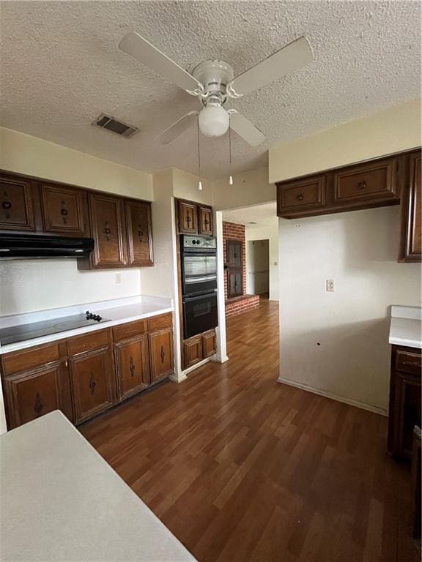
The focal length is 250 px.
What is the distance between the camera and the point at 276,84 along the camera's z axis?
147cm

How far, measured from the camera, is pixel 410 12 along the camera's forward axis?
41.6 inches

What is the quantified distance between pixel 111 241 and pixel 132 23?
5.94 ft

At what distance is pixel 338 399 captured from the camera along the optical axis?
2.44 m

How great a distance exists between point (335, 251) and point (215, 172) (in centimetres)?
163

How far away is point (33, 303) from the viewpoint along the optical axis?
229 cm

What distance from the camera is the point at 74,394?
209cm

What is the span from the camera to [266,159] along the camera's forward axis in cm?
258

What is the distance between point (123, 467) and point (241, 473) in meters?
0.83

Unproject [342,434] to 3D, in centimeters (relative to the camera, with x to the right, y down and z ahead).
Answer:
(107, 125, 200)

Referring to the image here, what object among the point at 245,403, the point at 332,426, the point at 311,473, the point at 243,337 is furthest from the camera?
the point at 243,337

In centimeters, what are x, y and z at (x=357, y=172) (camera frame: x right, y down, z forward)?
(115, -85, 192)

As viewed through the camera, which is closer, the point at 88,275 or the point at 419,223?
the point at 419,223

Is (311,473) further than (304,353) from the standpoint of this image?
No

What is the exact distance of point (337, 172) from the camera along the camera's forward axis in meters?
2.01

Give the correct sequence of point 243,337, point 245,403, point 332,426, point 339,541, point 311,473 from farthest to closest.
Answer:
point 243,337 > point 245,403 > point 332,426 > point 311,473 > point 339,541

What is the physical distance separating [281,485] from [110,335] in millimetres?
1779

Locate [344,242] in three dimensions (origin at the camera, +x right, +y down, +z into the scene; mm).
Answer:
(1258, -362, 2312)

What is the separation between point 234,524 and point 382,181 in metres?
2.42

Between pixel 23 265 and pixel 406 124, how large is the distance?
10.6ft

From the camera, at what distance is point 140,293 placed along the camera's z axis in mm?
3236

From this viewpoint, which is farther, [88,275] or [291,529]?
[88,275]

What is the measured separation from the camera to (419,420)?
163cm
